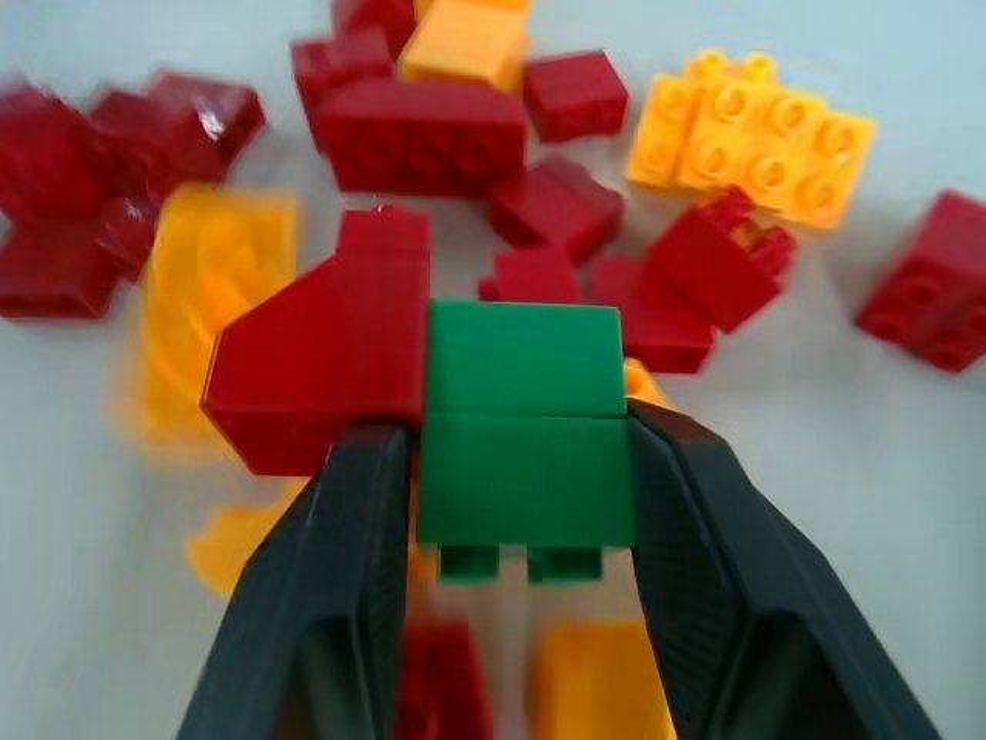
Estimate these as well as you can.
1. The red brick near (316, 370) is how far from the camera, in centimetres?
9.1cm
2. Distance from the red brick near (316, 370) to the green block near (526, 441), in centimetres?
3.3cm
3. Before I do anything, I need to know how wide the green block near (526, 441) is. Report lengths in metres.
0.031m
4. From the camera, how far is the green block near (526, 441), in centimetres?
9.3cm
